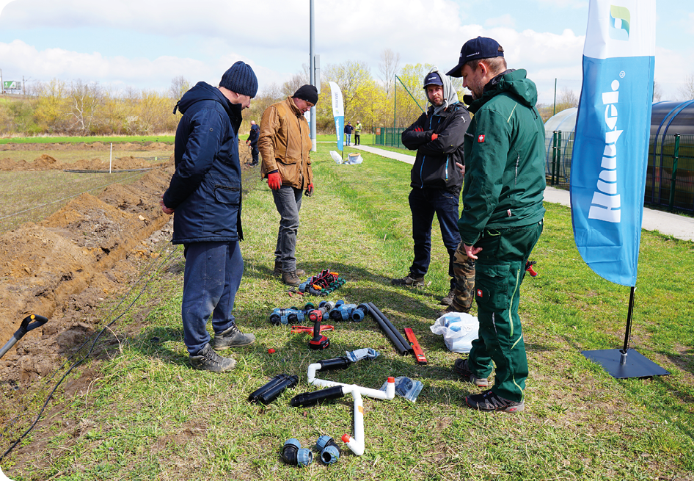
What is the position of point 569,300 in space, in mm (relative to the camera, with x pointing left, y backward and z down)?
(-2519, -5281, 681)

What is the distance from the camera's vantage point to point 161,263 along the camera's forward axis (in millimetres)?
6734

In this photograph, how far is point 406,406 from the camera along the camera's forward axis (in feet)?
10.6

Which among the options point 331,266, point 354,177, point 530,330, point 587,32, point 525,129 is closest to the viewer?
point 525,129

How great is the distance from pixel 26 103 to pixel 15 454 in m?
73.6

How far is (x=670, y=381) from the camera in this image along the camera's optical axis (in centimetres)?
359

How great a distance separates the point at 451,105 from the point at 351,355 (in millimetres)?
2794

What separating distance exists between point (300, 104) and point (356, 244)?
2694 mm

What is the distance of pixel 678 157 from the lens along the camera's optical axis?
1062 cm

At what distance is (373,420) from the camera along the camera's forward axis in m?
3.07

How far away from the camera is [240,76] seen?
3.46 m

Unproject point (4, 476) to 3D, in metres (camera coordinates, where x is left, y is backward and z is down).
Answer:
(1.82, -2.47, 1.25)

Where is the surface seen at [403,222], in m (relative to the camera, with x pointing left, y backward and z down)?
(-1.09, -9.10, -0.34)

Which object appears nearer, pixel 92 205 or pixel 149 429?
pixel 149 429

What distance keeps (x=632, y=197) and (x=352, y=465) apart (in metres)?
2.87

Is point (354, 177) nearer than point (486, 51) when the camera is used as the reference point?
No

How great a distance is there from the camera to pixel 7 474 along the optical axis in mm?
2613

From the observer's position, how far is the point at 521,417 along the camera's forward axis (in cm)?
308

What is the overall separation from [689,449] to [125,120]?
7263cm

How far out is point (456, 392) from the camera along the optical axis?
3377 mm

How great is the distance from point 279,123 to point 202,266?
252 centimetres

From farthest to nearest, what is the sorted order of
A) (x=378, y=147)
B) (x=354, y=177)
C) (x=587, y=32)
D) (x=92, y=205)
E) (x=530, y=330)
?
(x=378, y=147)
(x=354, y=177)
(x=92, y=205)
(x=530, y=330)
(x=587, y=32)

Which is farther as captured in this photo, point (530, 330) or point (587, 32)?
point (530, 330)
